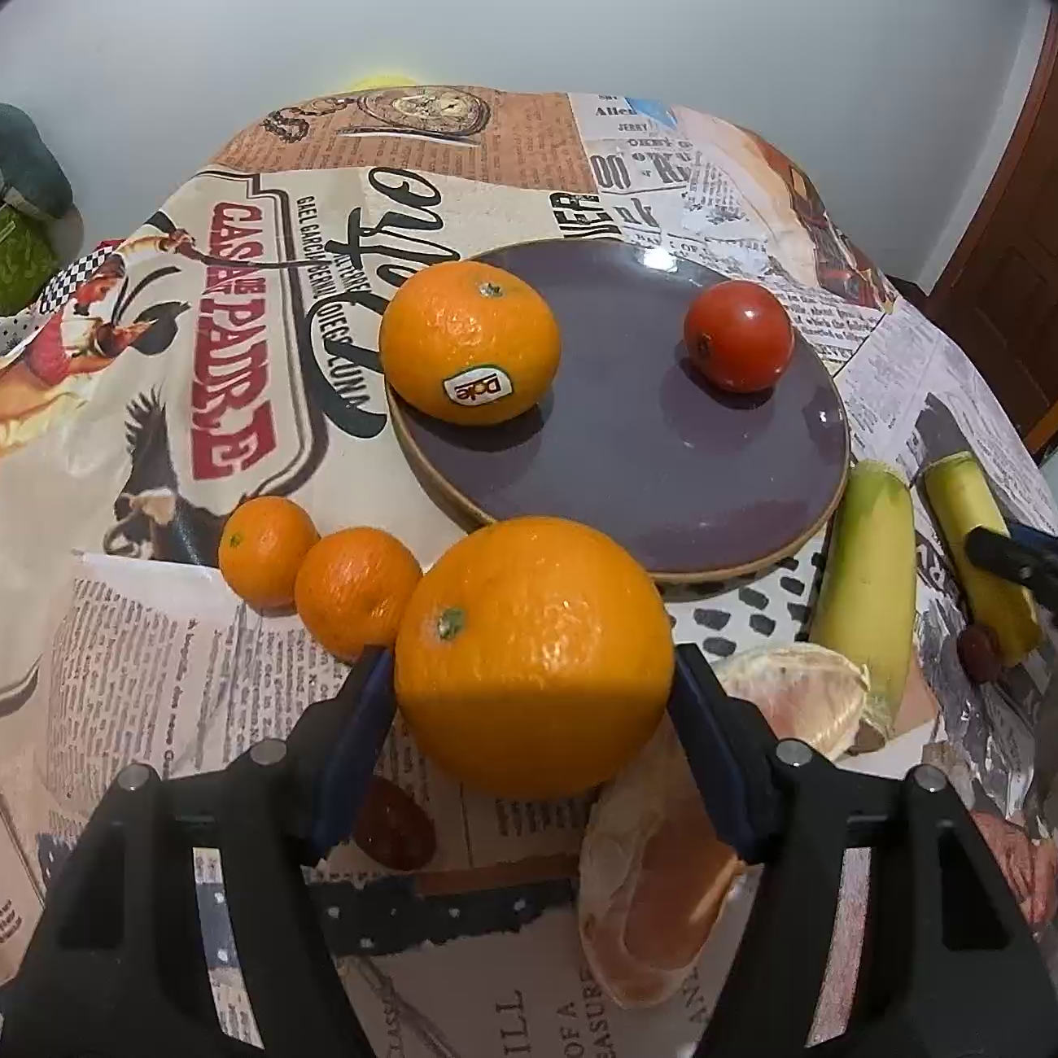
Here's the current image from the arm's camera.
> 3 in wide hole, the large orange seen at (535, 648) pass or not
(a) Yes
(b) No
a
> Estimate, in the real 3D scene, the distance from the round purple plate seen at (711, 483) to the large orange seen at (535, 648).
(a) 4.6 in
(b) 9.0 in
a
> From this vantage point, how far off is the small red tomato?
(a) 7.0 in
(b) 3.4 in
a
